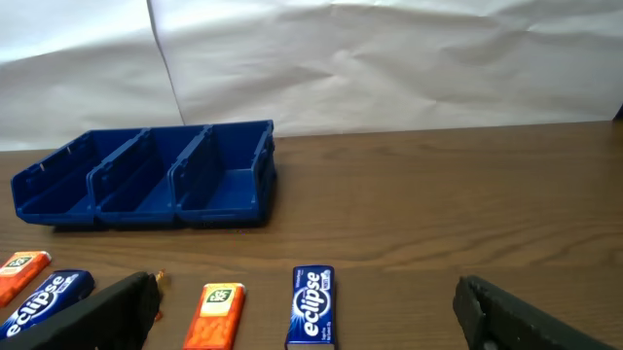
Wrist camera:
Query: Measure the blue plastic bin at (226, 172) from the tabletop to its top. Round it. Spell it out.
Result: Eight centimetres.
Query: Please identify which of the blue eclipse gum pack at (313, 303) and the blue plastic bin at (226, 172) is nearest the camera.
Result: The blue eclipse gum pack.
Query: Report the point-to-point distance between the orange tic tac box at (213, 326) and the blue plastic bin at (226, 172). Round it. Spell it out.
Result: Twenty-eight centimetres.
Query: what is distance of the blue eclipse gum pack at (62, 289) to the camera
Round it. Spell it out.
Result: Twenty-nine centimetres.
